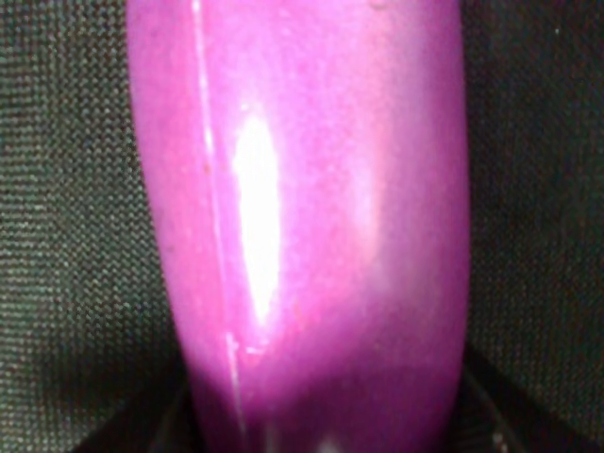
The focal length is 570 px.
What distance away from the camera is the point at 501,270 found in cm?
12.0

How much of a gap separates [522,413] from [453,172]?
3.4cm

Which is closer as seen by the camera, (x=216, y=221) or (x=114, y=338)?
(x=216, y=221)

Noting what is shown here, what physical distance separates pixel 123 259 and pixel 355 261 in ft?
0.21

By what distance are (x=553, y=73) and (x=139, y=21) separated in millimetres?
79

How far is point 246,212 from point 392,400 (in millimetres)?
33

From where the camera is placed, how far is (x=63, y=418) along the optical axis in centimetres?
12.3

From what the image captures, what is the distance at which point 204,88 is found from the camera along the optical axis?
0.07m

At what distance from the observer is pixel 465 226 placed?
8.4cm

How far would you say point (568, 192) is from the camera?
4.61 inches

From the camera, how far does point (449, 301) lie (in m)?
0.08

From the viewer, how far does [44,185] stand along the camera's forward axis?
0.375 ft

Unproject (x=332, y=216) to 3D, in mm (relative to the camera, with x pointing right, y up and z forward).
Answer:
(3, 2, 71)

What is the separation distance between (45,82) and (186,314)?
0.06 metres

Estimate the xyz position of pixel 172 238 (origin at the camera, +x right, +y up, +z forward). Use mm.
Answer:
(-18, -1, 78)

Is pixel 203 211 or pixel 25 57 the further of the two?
pixel 25 57

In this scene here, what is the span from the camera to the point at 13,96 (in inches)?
4.39

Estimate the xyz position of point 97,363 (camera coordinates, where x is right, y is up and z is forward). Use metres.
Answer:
(-0.044, -0.028, 0.122)

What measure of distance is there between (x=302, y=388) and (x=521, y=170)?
0.07 m

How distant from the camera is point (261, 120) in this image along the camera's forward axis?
69 mm

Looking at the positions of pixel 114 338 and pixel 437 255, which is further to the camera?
pixel 114 338
